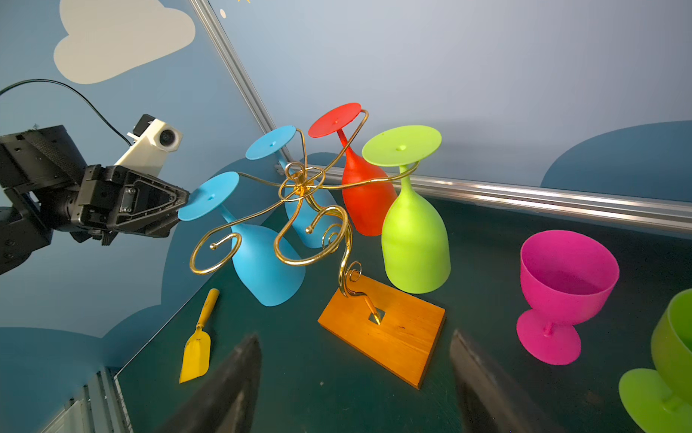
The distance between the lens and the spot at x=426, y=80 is 48.1 cm.
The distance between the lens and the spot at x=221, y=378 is 7.4 cm.
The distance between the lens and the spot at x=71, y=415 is 61.8 cm.
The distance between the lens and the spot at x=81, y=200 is 28.3 cm.
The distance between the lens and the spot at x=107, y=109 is 60.2 cm.
